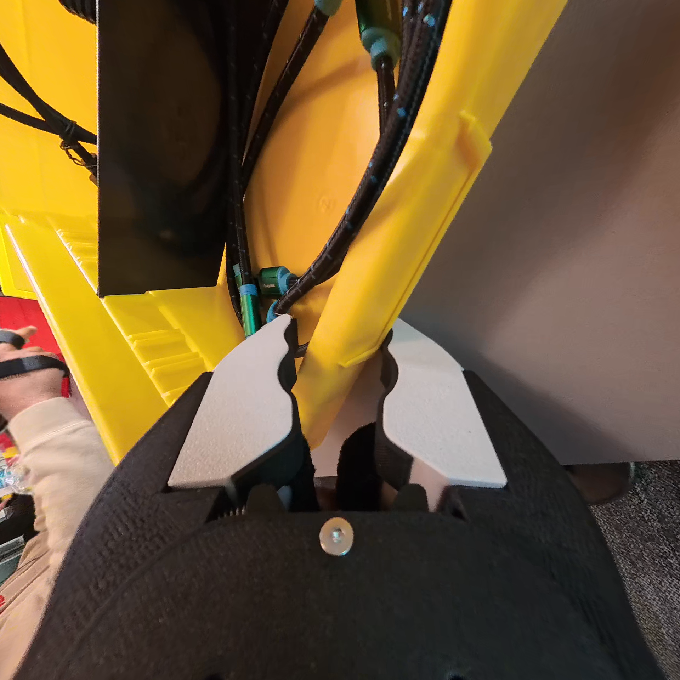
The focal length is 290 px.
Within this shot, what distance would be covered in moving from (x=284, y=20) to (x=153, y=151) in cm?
9.4

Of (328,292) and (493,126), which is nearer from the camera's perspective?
(493,126)

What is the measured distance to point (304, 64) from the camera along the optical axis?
0.143 metres

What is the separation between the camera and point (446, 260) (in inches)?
4.91

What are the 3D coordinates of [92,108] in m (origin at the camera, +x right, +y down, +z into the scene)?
(-0.193, -0.180, 0.222)

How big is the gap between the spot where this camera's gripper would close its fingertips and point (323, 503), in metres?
0.112

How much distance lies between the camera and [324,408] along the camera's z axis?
12.6 cm

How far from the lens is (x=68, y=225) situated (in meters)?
0.228

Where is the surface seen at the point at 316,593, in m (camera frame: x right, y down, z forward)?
(-0.004, 0.038, 0.043)

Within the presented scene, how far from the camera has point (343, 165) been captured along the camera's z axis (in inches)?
5.45

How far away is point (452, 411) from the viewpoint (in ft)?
0.256

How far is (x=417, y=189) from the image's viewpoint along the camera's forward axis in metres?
0.078

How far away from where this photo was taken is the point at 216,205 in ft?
0.603

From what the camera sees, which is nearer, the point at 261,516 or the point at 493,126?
the point at 261,516

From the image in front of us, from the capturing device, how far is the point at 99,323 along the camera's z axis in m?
0.158

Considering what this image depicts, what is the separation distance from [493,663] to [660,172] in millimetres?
127

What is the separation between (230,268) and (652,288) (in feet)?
0.661

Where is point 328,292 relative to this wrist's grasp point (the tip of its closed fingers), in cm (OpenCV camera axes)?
(-0.6, -1.6, 0.8)

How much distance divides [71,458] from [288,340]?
433mm

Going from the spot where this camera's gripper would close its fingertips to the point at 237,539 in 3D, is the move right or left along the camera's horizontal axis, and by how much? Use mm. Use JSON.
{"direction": "left", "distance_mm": 17}

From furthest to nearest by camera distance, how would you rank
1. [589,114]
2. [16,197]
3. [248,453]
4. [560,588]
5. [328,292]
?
[16,197], [328,292], [589,114], [248,453], [560,588]

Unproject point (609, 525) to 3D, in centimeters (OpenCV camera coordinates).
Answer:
(64.5, 44.3, 68.3)

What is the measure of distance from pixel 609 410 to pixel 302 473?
0.446 feet

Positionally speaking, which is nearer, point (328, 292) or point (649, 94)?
point (649, 94)

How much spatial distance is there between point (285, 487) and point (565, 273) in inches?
5.69

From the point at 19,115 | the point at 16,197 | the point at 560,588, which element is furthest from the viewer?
the point at 16,197

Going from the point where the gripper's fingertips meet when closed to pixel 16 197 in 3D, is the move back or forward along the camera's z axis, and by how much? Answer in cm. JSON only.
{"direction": "forward", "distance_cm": 7.2}
